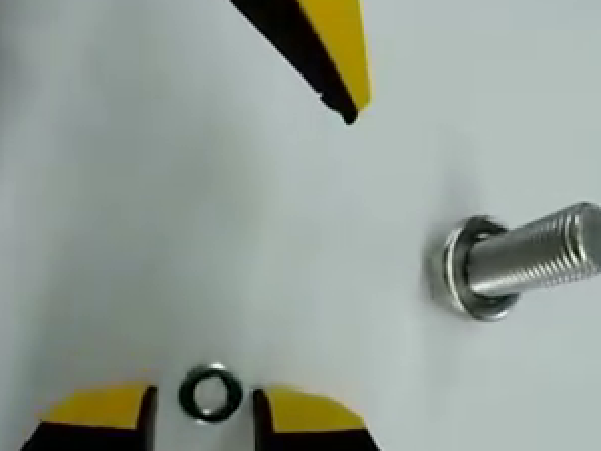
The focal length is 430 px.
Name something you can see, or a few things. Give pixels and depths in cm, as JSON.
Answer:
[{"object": "small washer", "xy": [210, 391], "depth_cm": 12.2}, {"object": "large upright bolt", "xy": [515, 258], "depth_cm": 11.2}]

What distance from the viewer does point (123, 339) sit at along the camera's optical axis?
0.118 m

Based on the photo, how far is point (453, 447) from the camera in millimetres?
137

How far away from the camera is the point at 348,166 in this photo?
0.150 metres

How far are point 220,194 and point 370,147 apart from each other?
0.058 metres

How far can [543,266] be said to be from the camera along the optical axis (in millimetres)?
102

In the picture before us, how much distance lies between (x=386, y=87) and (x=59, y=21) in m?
0.135

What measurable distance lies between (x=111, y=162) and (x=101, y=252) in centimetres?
3.1

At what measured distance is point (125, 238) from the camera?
4.93 inches

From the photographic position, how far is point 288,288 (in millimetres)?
135

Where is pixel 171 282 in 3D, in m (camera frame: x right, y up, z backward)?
(-0.039, -0.018, -0.126)

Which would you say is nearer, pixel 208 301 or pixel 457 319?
pixel 208 301

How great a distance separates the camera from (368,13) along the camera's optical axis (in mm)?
172

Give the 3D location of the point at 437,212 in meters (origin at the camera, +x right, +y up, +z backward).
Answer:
(0.052, 0.004, -0.156)

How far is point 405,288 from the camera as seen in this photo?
0.477ft

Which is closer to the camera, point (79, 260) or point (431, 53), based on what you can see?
point (79, 260)

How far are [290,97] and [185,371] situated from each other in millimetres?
101

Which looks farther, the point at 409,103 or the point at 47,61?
the point at 409,103
